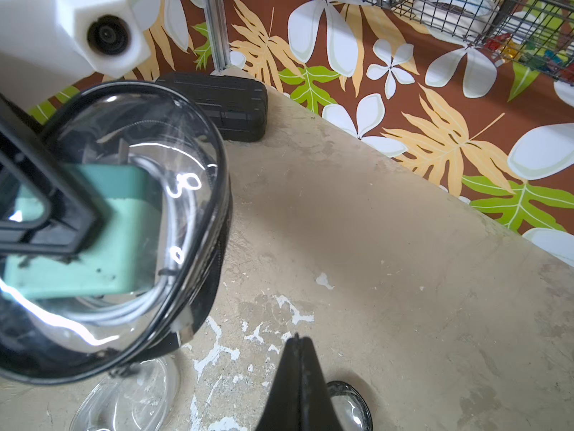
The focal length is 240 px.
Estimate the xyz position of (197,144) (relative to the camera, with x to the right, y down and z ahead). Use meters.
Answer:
(-0.035, -0.026, 0.096)

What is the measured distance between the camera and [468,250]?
1.423 feet

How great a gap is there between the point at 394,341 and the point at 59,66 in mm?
429

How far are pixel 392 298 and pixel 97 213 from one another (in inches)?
15.71

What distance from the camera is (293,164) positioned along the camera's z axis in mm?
524

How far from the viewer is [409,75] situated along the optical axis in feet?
1.45

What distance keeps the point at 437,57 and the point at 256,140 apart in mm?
371

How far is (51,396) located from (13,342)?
343 millimetres

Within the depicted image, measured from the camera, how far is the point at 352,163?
1.755 feet

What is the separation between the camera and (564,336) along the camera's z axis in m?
0.36

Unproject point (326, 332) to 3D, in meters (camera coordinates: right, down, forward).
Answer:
(0.059, 0.159, 0.353)

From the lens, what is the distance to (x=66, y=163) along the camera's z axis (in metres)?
0.09

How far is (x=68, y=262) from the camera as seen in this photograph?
0.276 ft

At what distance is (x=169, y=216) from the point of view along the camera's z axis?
0.10 meters

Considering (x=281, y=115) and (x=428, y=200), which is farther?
(x=281, y=115)

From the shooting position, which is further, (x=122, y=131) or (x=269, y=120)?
(x=269, y=120)

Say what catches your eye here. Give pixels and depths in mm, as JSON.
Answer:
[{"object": "mint plug", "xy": [121, 254], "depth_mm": 87}]
